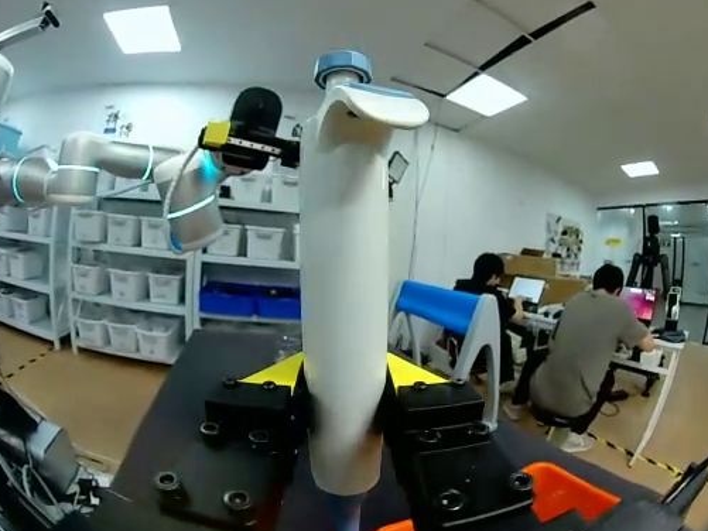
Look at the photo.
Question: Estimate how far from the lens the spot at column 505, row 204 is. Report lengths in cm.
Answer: It's about 351.5 cm away.

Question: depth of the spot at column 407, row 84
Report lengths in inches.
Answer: The depth is 92.2 in.

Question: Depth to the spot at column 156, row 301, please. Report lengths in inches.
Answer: The depth is 76.7 in.

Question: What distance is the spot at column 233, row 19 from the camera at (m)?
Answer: Around 1.436 m.

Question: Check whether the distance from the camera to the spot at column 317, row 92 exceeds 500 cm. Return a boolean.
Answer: False

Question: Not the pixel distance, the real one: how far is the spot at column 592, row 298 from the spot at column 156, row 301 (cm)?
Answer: Best guess: 287.9 cm.

